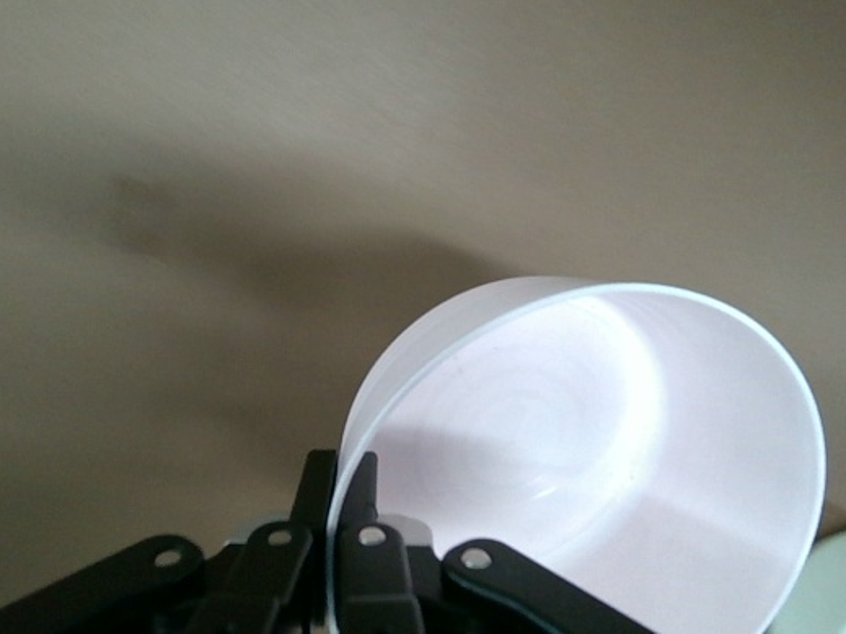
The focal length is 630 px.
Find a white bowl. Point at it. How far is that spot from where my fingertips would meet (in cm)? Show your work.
Where the fingertips would meet: at (340, 488), depth: about 16.4 cm
White bowl: at (623, 431), depth: about 20.0 cm
Ahead = object depth - fingertip depth = 20.0 - 16.4 = 3.6 cm
Right of the fingertips: about 8.8 cm
Down from the fingertips: about -0.5 cm
Total distance = sqrt(ahead^2 + right^2 + down^2) = sqrt(3.6^2 + 8.8^2 + (-0.5)^2) = 9.5 cm
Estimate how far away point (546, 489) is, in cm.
20.3
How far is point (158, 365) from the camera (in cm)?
24.2
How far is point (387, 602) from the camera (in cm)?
9.1
